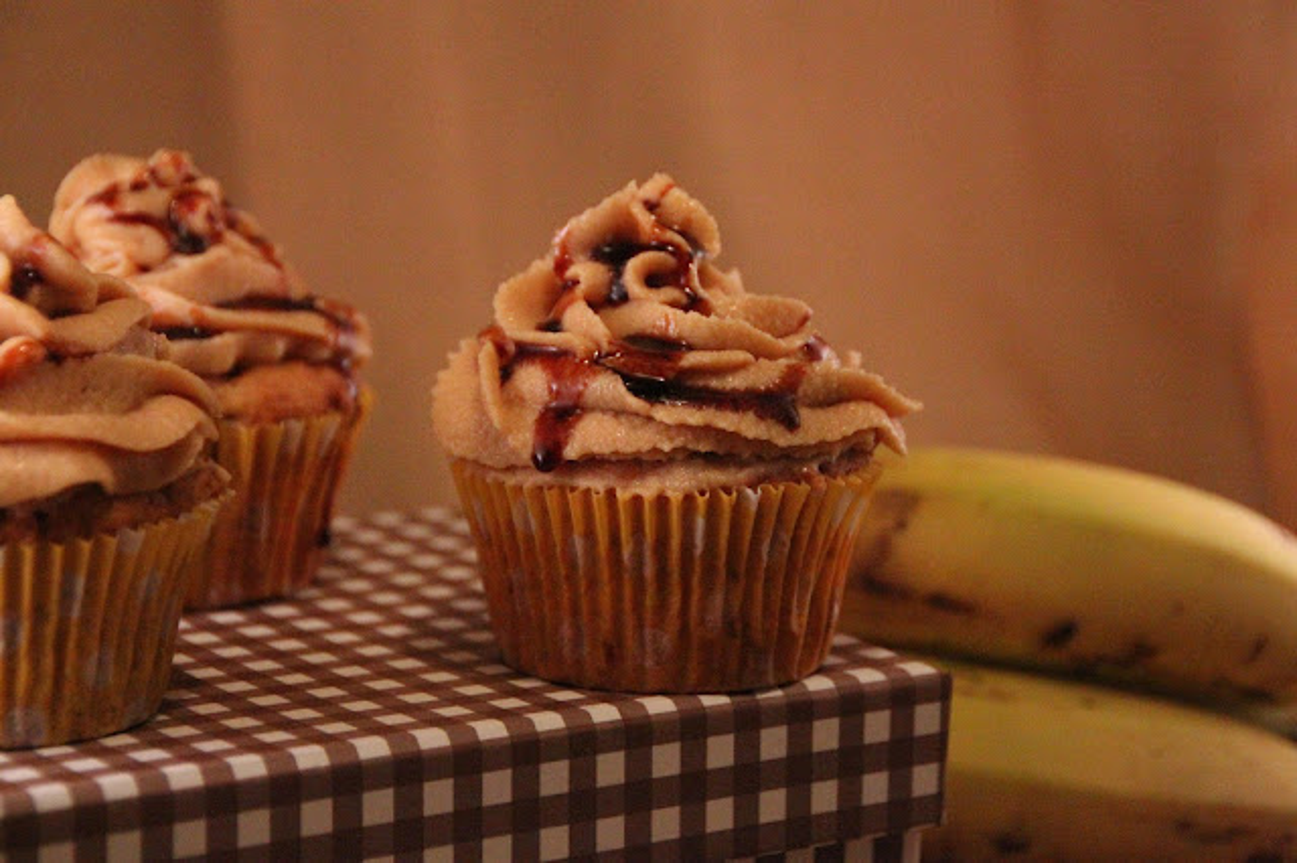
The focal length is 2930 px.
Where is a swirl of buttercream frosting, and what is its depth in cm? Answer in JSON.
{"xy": [653, 357], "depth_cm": 46.0}
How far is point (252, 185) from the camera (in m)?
0.661
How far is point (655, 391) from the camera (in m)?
0.457
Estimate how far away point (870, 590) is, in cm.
57.2
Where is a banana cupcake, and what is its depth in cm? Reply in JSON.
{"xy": [659, 458], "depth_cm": 45.7}
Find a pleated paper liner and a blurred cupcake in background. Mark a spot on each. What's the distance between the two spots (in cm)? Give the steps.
Pleated paper liner: at (663, 580), depth ≈ 46.4 cm
Blurred cupcake in background: at (238, 353), depth ≈ 50.5 cm
Gap across the image ≈ 8.2 cm
Depth gap = 50.5 - 46.4 = 4.1 cm
Distance = √(gap across the image² + depth gap²) = √(8.2² + 4.1²) = 9.2 cm
